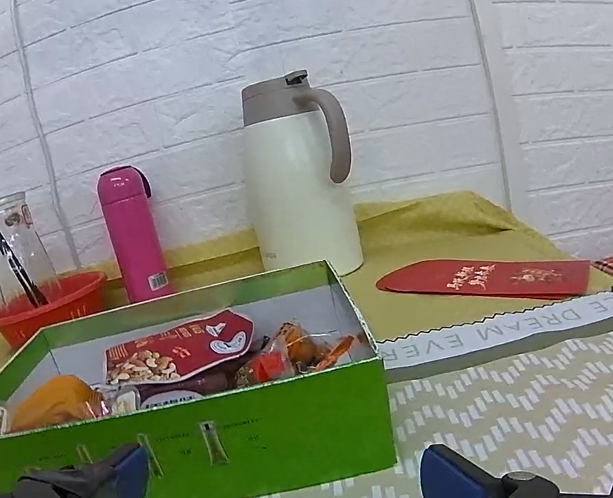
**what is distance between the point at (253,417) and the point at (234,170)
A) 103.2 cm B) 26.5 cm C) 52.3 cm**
C

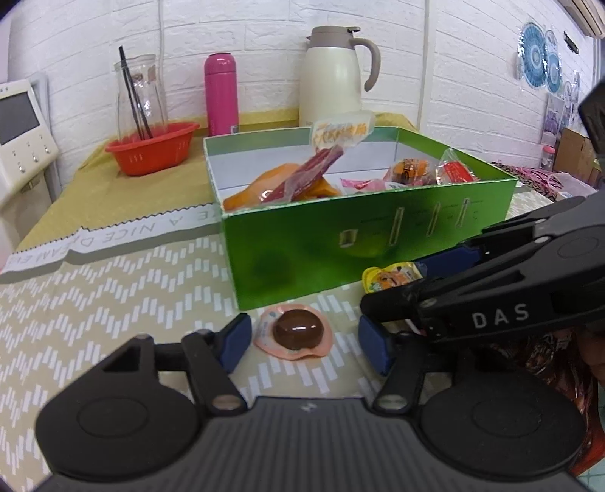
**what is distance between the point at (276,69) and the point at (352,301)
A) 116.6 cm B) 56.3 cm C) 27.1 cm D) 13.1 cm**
B

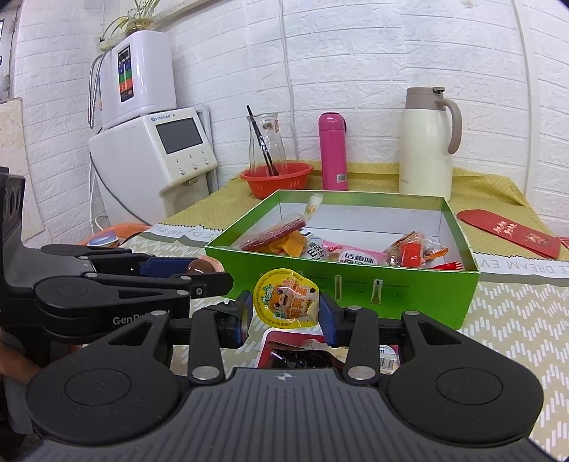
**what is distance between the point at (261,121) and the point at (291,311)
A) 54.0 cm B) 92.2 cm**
A

